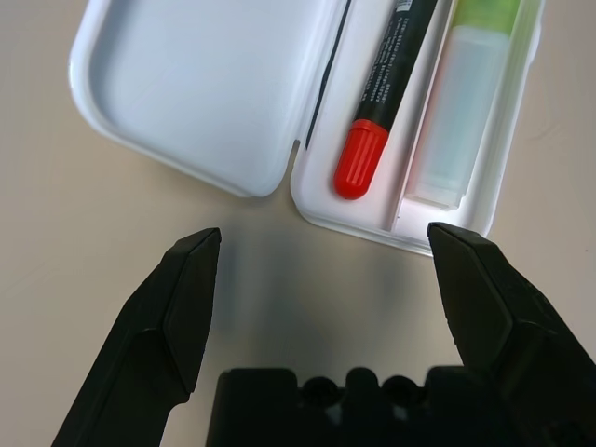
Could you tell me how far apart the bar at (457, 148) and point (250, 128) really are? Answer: ~9.0 centimetres
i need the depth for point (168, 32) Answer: ~11.7 centimetres
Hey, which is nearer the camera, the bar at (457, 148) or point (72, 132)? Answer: The bar at (457, 148)
